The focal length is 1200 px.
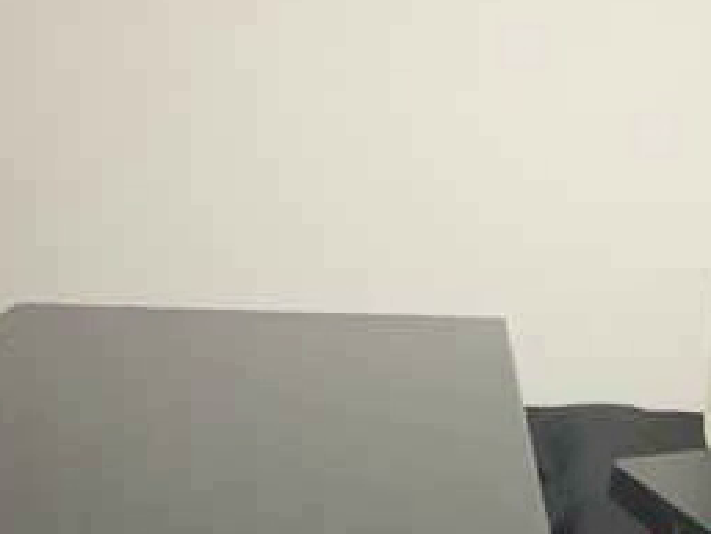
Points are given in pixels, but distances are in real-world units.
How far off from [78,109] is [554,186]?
0.470 m

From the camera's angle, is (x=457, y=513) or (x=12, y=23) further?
(x=12, y=23)

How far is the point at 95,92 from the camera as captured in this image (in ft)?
4.132

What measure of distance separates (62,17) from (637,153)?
1.869 ft

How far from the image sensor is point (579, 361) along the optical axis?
127.5 cm

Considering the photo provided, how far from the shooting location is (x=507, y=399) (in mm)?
525

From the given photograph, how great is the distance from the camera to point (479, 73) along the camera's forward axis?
1225 mm

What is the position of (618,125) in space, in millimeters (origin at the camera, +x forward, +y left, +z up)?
(1226, -266, 145)

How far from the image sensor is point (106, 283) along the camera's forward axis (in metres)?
1.295

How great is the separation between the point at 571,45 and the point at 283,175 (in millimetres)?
315

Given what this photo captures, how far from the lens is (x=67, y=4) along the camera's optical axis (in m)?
1.247

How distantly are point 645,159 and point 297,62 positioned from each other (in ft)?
1.179

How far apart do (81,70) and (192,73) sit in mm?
104

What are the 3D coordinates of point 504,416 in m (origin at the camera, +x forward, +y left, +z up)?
(0.501, -0.062, -0.062)

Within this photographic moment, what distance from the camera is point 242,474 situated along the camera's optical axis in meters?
0.430

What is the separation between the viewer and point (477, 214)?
125.0 cm

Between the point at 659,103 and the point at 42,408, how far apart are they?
859 millimetres

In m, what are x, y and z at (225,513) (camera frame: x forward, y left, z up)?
(0.394, 0.042, -0.080)

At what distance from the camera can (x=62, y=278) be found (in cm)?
129.8
